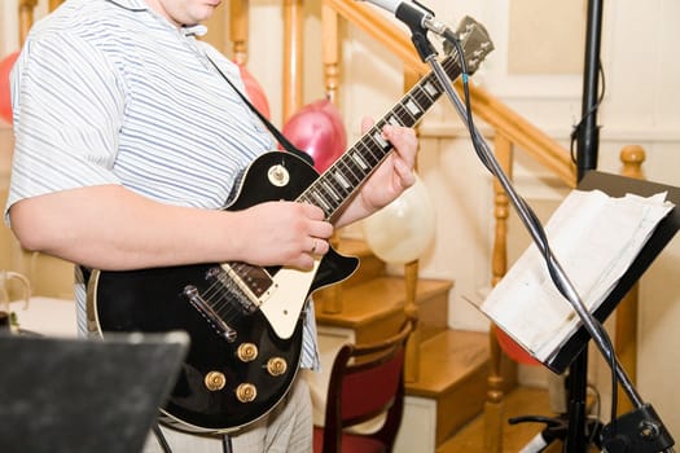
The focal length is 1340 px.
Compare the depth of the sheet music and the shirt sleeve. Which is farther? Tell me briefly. The sheet music, I'd say.
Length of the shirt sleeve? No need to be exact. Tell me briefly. About 0.2 meters.
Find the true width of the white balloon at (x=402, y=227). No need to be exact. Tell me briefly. Somewhere near 0.2 meters.
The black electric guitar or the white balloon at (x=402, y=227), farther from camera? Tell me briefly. I think the white balloon.
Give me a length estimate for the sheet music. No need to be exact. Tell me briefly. About 0.4 meters, I think.
